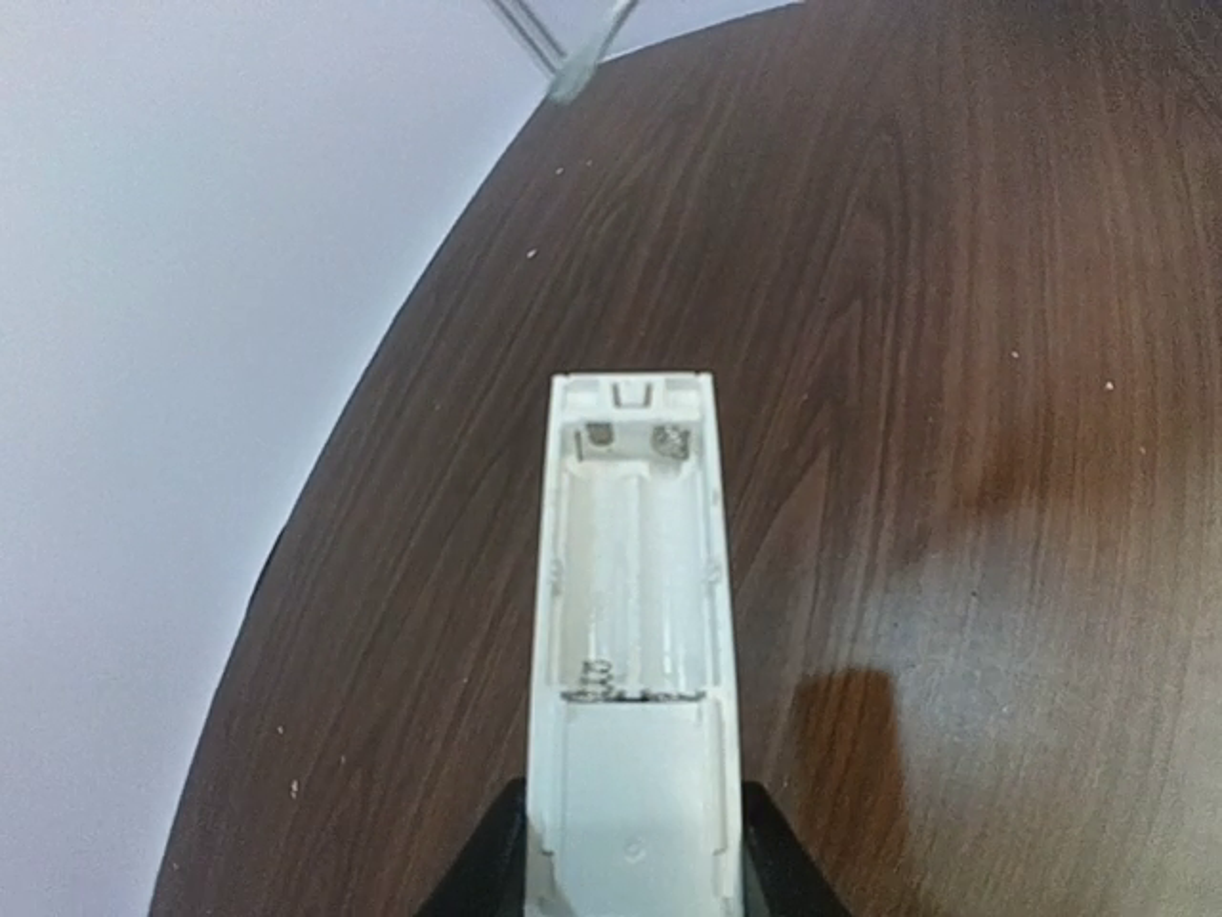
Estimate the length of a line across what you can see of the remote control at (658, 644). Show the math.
Actual size ≈ 2.9 cm
Edge pixels: (533, 644), (732, 644)
Size in pixels = 732 − 533 = 199 px
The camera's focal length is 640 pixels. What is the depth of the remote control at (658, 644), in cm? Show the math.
Depth = focal length × actual size ÷ size in pixels = 640 × 2.9 ÷ 199 = 9.3 cm
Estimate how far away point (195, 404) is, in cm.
44.4
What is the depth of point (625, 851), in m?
0.074
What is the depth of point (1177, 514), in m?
0.165
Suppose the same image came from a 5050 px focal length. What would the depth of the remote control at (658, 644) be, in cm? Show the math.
Depth = focal length × actual size ÷ size in pixels = 5050 × 2.9 ÷ 199 = 73.6 cm
